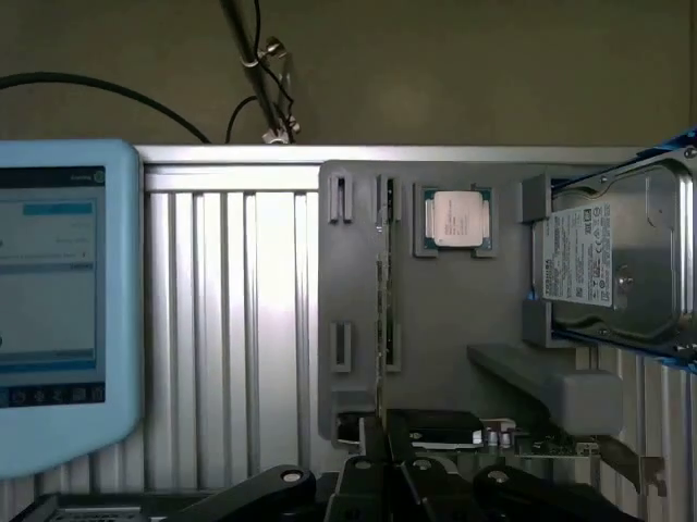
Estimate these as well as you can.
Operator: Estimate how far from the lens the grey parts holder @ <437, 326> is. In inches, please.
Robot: 13.2 in.
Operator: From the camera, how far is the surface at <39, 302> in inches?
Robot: 11.5 in.
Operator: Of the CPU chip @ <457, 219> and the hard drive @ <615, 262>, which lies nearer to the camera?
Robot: The hard drive.
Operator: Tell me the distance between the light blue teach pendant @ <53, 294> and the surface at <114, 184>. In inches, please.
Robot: 3.4 in.
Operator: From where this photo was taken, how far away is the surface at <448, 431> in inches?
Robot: 10.2 in.
